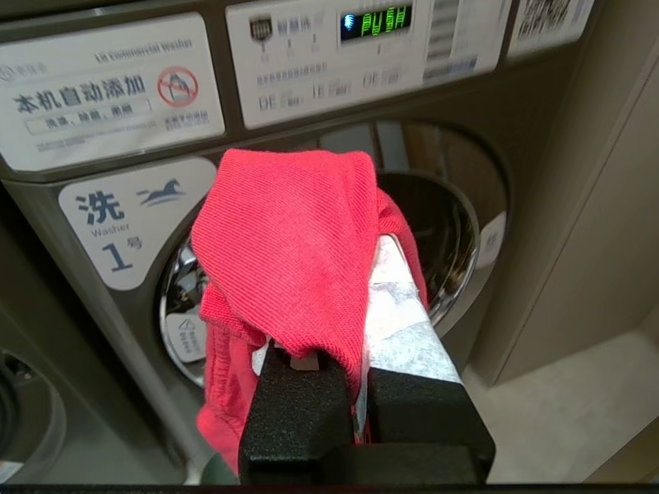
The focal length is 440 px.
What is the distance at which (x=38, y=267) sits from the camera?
1.621ft

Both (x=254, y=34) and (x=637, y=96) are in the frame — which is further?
(x=637, y=96)

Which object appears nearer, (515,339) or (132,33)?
(132,33)

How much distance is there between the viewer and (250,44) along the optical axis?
1.203 feet

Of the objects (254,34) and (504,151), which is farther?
(504,151)

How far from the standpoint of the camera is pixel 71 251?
449mm

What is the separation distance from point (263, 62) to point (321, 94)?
0.213 feet

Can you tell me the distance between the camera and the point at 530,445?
106.3 centimetres

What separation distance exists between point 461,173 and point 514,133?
81 millimetres

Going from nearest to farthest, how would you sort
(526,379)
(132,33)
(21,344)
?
(132,33) < (21,344) < (526,379)

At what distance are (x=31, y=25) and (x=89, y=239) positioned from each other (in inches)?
8.01

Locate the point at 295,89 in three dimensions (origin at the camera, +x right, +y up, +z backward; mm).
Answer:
(-32, 145, -407)

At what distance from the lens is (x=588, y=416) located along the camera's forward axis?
1.12 metres

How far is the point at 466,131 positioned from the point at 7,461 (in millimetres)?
851

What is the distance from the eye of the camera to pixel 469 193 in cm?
61.6

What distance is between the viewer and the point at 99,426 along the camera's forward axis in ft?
2.25

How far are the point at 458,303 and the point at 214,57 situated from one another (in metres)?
0.57

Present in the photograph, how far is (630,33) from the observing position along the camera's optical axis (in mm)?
539

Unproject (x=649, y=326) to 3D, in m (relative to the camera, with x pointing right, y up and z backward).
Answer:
(0.823, -0.207, -1.194)

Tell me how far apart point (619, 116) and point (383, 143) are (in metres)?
0.34

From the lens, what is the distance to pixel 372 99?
17.61 inches

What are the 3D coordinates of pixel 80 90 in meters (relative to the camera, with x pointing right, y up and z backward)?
(-0.199, 0.125, -0.343)

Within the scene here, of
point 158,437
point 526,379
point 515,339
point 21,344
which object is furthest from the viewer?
point 526,379
